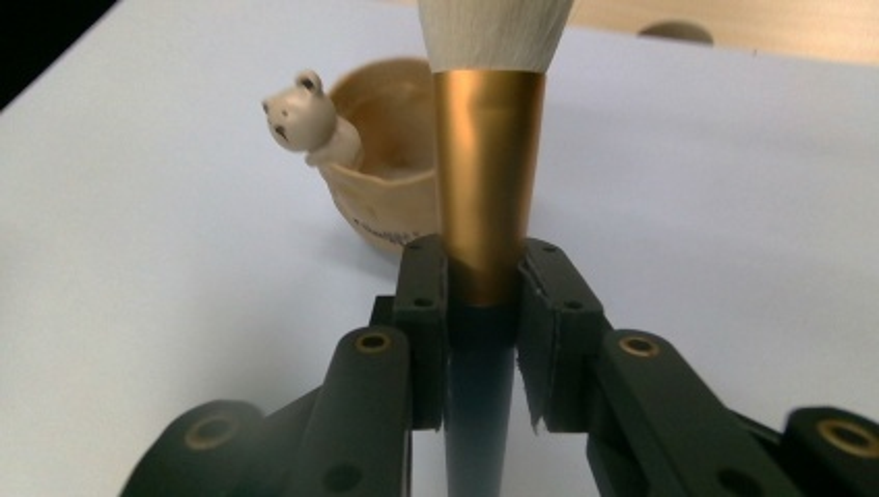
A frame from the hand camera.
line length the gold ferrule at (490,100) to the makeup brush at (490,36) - 1 cm.
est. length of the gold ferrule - 4 cm.
